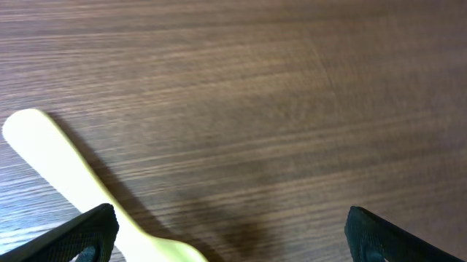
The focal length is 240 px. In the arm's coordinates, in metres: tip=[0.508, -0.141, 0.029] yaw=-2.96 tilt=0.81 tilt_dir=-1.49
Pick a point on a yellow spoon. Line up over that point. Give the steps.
Yellow spoon: at (34, 137)
Going straight down, the gripper lands at: (223, 218)
Gap right in the picture ≈ -0.109 m
Gap up in the picture ≈ 0.042 m
Picture right, in the arm's axes = (cos(yaw), sin(yaw)) = (cos(-2.96), sin(-2.96)) = (-0.984, -0.181)
Picture up, in the arm's axes = (-sin(yaw), cos(yaw)) = (0.181, -0.984)
Move = gap right × picture right + gap up × picture up = -0.109 × (-0.984, -0.181) + 0.042 × (0.181, -0.984) = (0.115, -0.022) m
Target = tip + move = (0.508, -0.141) + (0.115, -0.022) = (0.623, -0.163) m
Length of the move = √(0.115² + (-0.022)²) = 0.117 m
Lined up already (within 0.02 m)? 0.117 ≥ 0.02, so no
